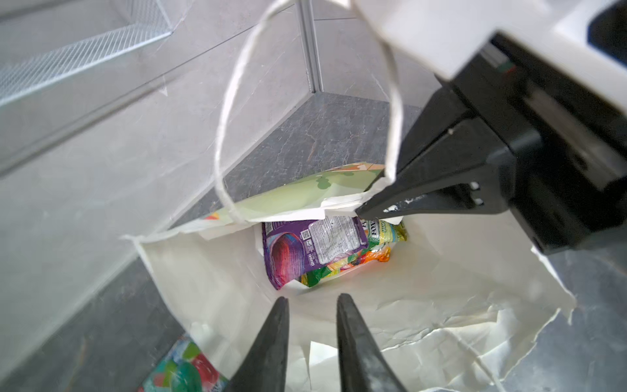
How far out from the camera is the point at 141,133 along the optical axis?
410 millimetres

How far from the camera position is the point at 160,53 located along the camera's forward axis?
39.9 cm

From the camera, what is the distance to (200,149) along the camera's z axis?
511 mm

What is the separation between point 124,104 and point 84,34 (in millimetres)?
96

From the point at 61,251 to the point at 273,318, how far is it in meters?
0.500

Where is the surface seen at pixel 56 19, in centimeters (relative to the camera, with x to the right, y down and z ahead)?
(-34.8, -20.9, 29.5)

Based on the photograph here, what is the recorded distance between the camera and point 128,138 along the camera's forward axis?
39.6 centimetres

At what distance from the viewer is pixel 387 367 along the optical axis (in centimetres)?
6.1

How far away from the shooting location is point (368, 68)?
2.161ft

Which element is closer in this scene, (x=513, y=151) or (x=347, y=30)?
(x=513, y=151)

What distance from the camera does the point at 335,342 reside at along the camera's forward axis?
202mm

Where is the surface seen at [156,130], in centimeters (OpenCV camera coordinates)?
(-30.6, -9.9, 42.9)

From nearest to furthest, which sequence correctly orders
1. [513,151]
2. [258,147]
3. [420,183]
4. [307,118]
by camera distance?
1. [513,151]
2. [420,183]
3. [258,147]
4. [307,118]

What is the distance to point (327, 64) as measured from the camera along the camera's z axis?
0.720 metres

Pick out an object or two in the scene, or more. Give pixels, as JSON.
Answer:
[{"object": "purple packet", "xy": [298, 251]}]

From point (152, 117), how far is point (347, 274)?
44.0 cm

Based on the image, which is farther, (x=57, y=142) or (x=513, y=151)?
(x=57, y=142)

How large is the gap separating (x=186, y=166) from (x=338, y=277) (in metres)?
0.408
